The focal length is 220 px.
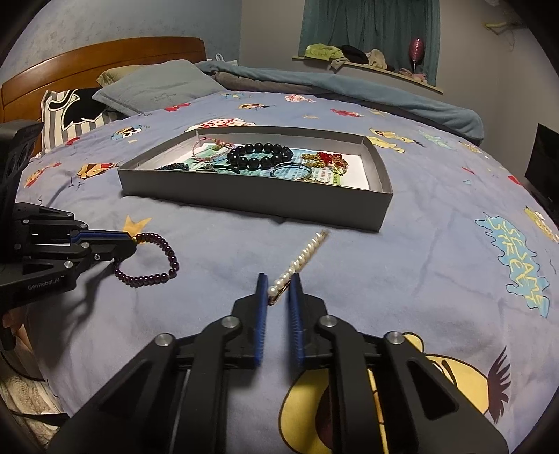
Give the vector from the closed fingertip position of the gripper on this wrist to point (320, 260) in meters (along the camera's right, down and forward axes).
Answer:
(0.028, -0.016, 0.009)

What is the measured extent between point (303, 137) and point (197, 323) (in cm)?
29.3

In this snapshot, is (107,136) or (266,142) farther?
(107,136)

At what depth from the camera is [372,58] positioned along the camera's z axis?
1.600 meters

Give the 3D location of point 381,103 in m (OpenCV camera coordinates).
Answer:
(0.545, -0.650, 0.888)

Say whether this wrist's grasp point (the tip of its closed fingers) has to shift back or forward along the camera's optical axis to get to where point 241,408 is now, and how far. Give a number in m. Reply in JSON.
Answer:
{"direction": "back", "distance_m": 0.051}

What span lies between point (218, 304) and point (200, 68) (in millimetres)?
1608

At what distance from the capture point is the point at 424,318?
9.7cm

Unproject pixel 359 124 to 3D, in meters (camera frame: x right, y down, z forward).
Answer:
(0.232, -0.292, 0.524)

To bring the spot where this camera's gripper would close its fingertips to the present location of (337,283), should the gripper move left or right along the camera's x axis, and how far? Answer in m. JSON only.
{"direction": "right", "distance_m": 0.035}

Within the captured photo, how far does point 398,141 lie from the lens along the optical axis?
0.420m

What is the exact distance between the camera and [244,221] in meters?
0.172

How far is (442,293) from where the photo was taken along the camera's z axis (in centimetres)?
10.6

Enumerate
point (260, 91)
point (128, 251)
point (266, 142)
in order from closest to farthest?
point (128, 251)
point (266, 142)
point (260, 91)

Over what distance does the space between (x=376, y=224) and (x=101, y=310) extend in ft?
0.742

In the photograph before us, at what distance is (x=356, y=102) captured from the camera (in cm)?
94.7

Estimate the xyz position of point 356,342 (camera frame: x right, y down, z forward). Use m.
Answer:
(0.028, 0.040, 0.064)

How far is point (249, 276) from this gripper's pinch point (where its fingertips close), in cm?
1.9

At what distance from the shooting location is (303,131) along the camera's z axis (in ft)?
1.004

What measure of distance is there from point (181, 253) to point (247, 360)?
108 millimetres

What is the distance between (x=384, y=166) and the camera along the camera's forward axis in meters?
0.186

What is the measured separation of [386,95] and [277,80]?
61.1cm

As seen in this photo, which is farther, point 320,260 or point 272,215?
point 272,215

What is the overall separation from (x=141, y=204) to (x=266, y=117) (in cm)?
44.8

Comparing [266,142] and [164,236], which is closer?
[164,236]

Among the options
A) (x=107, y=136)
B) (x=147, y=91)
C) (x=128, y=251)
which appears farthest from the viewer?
(x=147, y=91)

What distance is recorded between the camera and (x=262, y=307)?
0.092m
